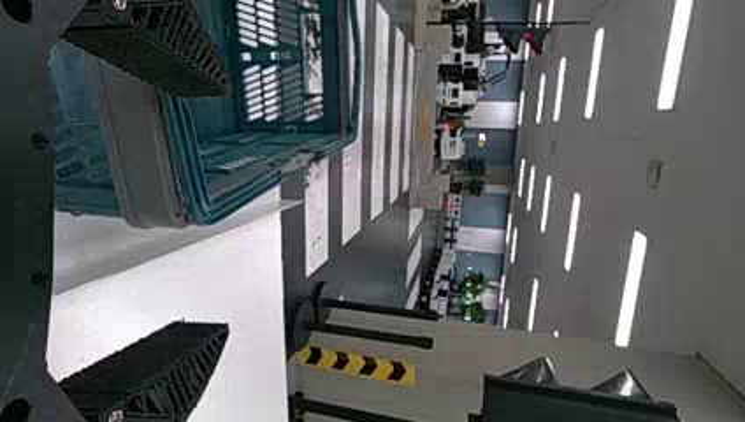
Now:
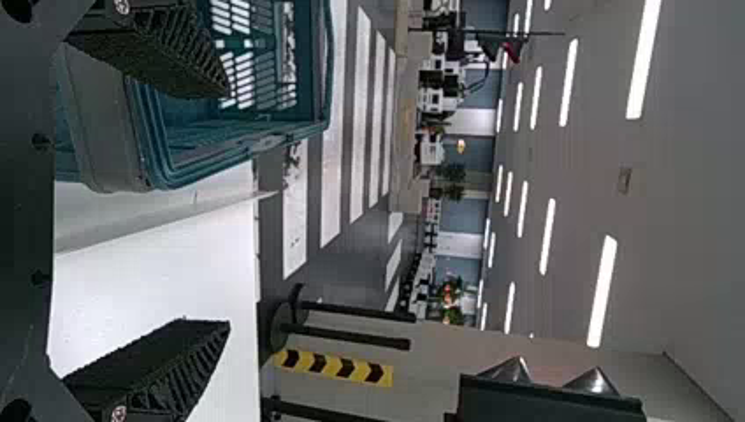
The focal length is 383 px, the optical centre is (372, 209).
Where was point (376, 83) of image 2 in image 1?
[396, 79]
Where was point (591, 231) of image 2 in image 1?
[619, 227]
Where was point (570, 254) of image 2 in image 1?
[596, 250]
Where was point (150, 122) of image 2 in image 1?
[187, 157]
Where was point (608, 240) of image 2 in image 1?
[638, 236]
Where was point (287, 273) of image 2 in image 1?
[309, 272]
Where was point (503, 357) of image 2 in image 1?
[528, 358]
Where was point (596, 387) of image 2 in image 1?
[626, 390]
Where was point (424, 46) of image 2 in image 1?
[443, 40]
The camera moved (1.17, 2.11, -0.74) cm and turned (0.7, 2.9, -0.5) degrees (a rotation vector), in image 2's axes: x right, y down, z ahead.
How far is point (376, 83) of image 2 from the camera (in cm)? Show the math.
Match in image 1: (396, 79)
Lens distortion: small
Without the rotation = (396, 79) rotated by (-0.7, -2.9, 0.5) degrees = (378, 85)
Disparity in x = 378 − 376 = 2 px, too small to triangulate
Estimated depth ≈ 490.9 cm
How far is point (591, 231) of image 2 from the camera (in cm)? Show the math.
Match in image 1: (619, 227)
Lens distortion: small
Without the rotation = (619, 227) rotated by (-0.7, -2.9, 0.5) degrees = (592, 233)
Disparity in y = 233 − 231 = 2 px, too small to triangulate
Estimated depth ≈ 434.5 cm
